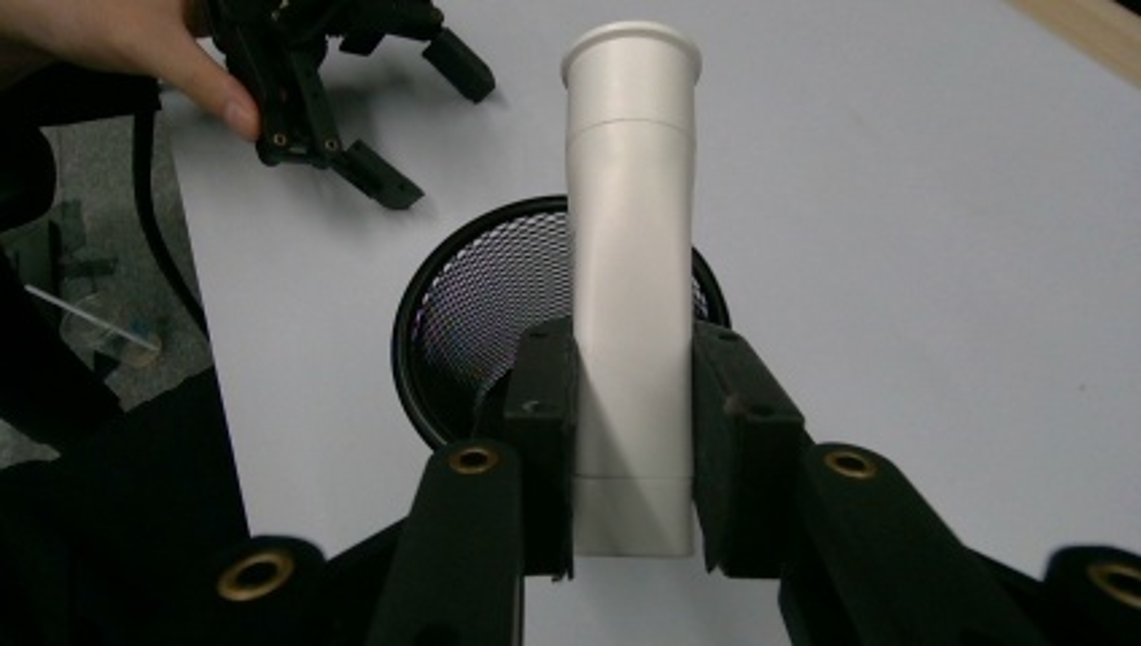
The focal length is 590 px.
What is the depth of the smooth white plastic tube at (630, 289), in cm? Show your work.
Real span ≈ 2.0 cm
Endpoints: (574, 289), (695, 289)
Apparent span = 695 − 574 = 121 px
Depth = focal length × real span ÷ apparent span = 590 × 2.0 ÷ 121 = 9.8 cm
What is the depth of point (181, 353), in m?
1.035
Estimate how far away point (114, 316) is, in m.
1.042
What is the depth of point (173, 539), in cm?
30.6
